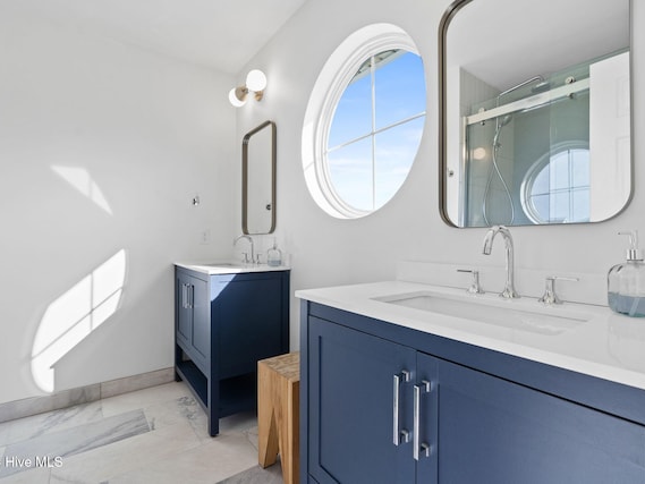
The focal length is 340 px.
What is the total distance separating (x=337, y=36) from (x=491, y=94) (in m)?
1.07

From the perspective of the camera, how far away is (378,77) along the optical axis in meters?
1.95

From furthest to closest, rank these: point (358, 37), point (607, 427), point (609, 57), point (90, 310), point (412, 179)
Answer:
point (90, 310) → point (358, 37) → point (412, 179) → point (609, 57) → point (607, 427)

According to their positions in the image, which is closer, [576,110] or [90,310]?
[576,110]

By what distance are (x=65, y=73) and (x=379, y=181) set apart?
7.47 ft

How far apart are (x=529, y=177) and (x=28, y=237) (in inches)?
110

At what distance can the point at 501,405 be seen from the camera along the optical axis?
26.6 inches

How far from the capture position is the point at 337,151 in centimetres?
219

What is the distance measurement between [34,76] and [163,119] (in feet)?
2.60

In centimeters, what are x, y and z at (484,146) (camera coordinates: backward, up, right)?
(-126, 35, 60)

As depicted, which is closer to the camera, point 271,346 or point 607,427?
point 607,427

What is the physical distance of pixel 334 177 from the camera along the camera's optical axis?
7.27ft

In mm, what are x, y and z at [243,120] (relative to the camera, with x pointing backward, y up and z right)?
(-2899, 1037, -680)

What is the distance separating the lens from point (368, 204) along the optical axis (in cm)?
200

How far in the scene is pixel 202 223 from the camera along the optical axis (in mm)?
2863

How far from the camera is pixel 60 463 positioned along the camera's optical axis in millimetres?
1684

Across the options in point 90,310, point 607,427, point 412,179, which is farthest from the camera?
point 90,310

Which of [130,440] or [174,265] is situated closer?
[130,440]

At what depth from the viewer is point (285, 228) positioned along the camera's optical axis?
2.35 meters

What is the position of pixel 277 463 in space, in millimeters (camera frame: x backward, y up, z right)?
(-1716, -1120, -230)

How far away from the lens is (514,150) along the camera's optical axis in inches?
45.8

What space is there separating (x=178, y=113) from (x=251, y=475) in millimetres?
2572

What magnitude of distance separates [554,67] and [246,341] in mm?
1945
